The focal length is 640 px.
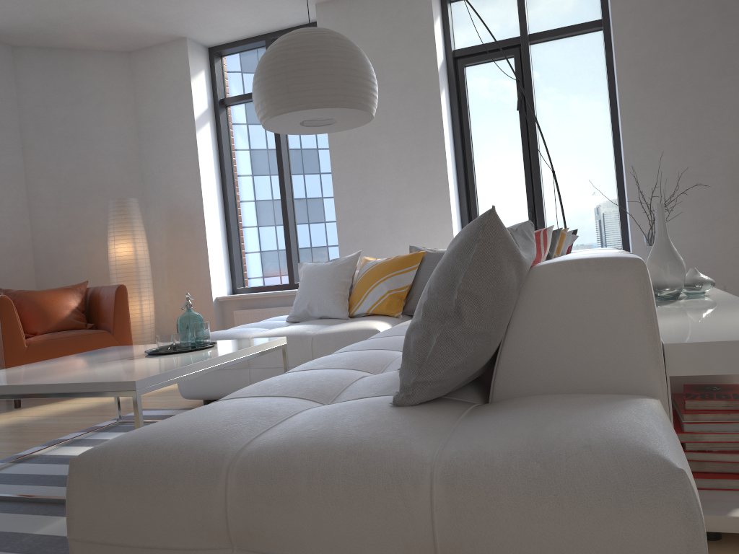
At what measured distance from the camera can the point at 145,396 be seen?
444 centimetres

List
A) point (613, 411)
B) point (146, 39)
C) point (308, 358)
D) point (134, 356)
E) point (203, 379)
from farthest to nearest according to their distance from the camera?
point (146, 39) > point (203, 379) > point (308, 358) > point (134, 356) > point (613, 411)

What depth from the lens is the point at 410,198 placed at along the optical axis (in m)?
5.21

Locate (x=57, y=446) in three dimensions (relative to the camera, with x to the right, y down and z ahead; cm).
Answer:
(-153, 83, 313)

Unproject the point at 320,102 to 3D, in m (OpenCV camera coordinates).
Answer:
(-0.21, -0.76, 2.79)

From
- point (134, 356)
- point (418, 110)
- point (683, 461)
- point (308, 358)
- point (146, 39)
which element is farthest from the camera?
point (146, 39)

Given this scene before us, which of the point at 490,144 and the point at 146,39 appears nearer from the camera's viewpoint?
the point at 490,144

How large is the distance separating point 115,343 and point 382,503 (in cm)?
419

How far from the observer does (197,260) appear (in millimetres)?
5939

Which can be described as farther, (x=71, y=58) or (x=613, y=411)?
(x=71, y=58)

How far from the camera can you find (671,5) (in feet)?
14.7

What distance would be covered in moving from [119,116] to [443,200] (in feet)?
10.6

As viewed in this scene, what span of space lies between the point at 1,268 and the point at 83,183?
105 cm

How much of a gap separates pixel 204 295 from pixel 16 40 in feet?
8.97

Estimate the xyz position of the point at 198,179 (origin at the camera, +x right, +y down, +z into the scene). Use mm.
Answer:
(-1579, -901, 5894)

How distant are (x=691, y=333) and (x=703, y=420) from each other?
0.25 meters

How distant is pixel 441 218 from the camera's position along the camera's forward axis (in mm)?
5131

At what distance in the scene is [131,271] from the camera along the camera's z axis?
554 cm

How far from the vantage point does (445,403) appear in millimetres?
1468

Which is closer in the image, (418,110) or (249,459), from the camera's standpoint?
(249,459)

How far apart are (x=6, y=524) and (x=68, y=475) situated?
1031mm

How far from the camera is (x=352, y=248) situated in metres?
5.40

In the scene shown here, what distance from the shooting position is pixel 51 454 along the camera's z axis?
3006 mm
